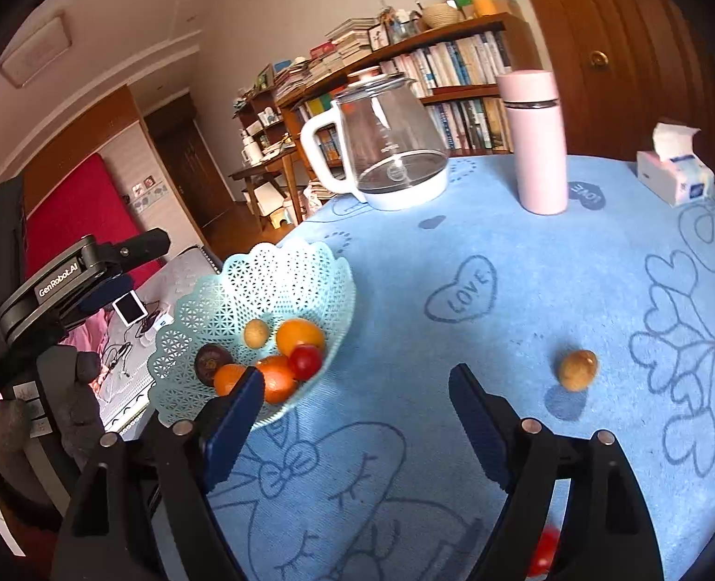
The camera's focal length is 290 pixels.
### The small tan round fruit at pixel [578, 369] — depth?
12.6 cm

### Pixel [403, 100] — depth?
31.3 cm

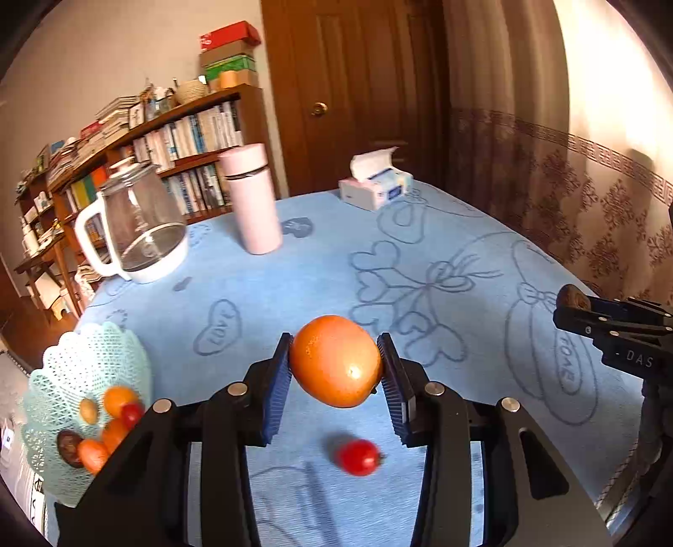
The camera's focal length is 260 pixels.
### Pixel [271, 312] — depth?
28.5 cm

### The bookshelf at pixel [168, 142] — depth?
90.4 cm

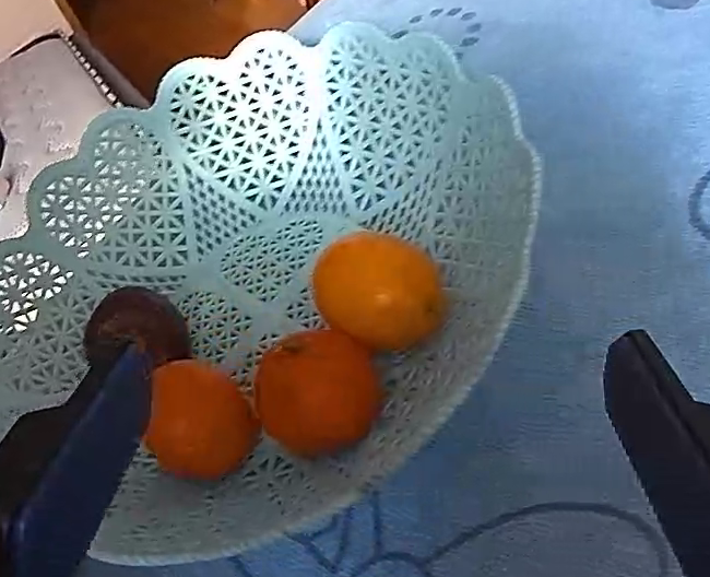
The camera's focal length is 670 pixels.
### Pixel [210, 389] — depth?
19.9 cm

### Pixel [700, 122] — depth?
22.2 cm

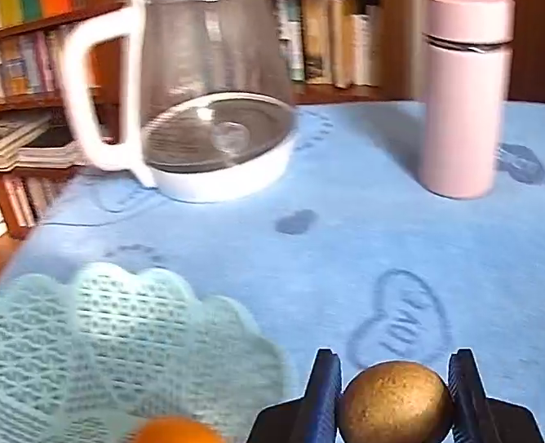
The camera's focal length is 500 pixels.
### The mint lattice basket at pixel [11, 359] — depth?
24.6 cm

### The round brown fruit at pixel [395, 414] — depth?
10.0 cm

